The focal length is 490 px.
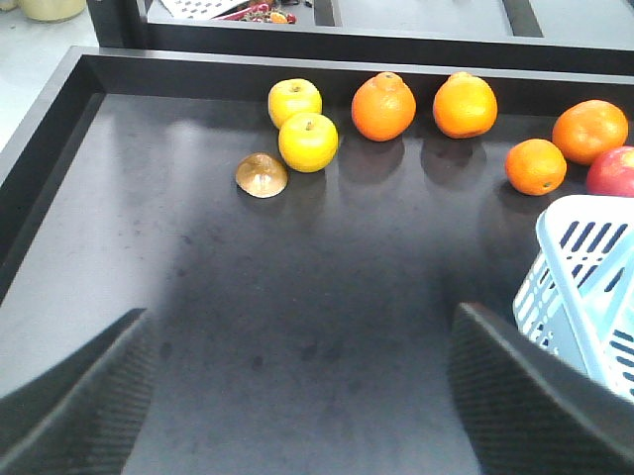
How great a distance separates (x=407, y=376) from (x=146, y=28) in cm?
65.0

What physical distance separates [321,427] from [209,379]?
0.381 feet

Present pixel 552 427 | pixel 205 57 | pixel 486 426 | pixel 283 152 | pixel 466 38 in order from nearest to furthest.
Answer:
pixel 552 427 < pixel 486 426 < pixel 283 152 < pixel 205 57 < pixel 466 38

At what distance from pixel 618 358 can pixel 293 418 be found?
0.335m

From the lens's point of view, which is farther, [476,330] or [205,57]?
[205,57]

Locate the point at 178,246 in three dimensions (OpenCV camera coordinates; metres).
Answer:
(-0.150, 0.036, 0.583)

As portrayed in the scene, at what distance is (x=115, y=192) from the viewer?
0.634m

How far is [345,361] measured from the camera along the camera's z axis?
1.637 ft

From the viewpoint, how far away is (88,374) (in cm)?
8.6

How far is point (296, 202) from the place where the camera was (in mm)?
643

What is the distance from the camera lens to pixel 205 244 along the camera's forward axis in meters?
0.587

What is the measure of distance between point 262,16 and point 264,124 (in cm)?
27.4

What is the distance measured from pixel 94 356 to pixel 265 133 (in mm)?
660

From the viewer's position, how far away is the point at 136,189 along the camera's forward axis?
25.23 inches

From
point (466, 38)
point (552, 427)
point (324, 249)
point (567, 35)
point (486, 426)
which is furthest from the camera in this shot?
point (567, 35)

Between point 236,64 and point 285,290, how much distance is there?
369 mm

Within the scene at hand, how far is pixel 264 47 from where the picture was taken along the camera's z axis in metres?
0.827

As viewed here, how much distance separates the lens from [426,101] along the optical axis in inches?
30.90

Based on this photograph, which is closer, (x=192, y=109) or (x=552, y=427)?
(x=552, y=427)

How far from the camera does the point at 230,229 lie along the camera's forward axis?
0.606 m

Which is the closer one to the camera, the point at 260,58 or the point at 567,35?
the point at 260,58

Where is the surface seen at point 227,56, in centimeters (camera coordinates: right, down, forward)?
(-11.7, -24.1, 74.2)

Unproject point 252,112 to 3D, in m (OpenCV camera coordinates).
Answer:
(-0.083, -0.163, 0.767)
